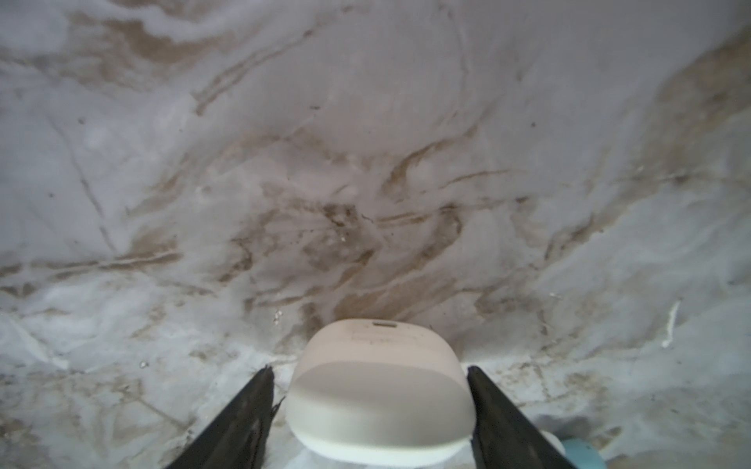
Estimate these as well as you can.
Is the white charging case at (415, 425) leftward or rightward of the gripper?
right
